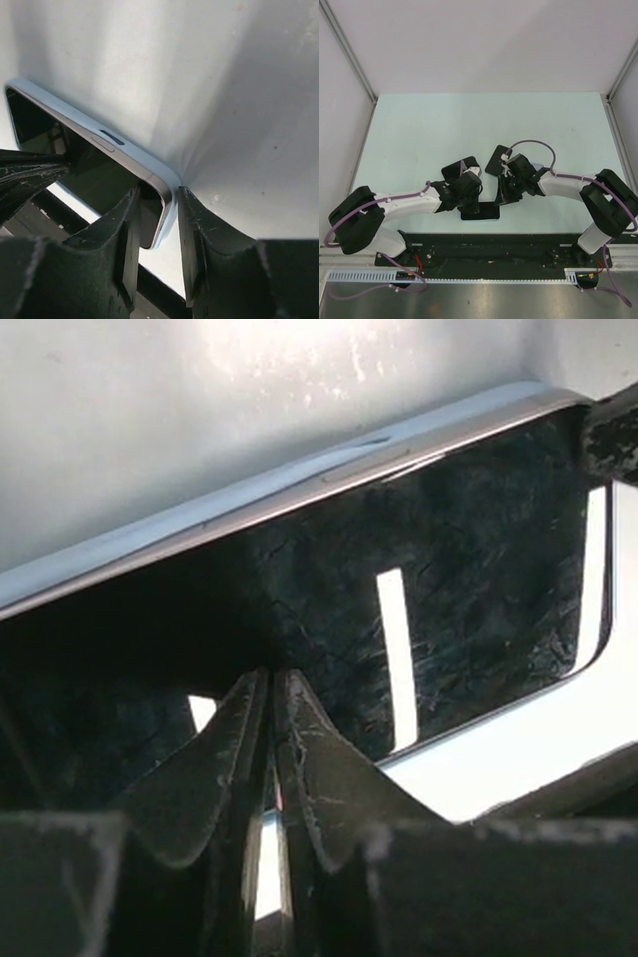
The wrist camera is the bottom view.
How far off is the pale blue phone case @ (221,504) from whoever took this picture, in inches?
It's 6 inches away.

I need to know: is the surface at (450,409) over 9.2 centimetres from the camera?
Yes

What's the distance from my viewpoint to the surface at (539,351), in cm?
16 centimetres, roughly.

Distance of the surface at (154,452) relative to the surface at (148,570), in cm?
I'd say 2 centimetres.

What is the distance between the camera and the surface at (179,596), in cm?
It's 14 centimetres away.

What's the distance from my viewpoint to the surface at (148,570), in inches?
Depth: 5 inches.

